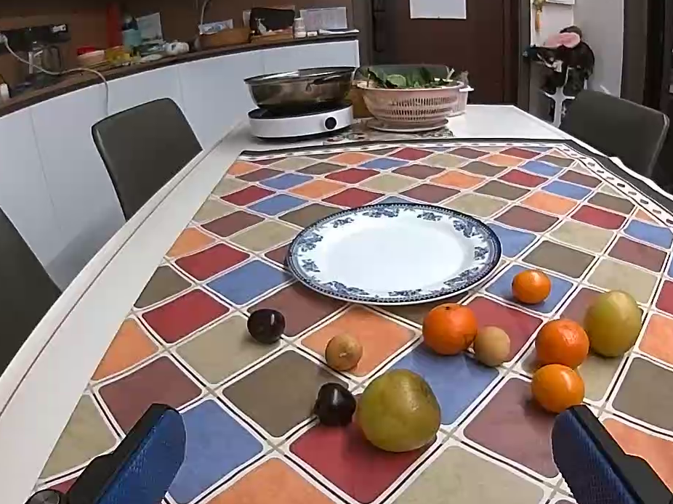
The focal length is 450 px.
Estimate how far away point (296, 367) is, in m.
0.327
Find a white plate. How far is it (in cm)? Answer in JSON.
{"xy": [383, 255], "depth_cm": 46.5}
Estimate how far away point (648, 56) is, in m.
1.602
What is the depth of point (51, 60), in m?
1.242
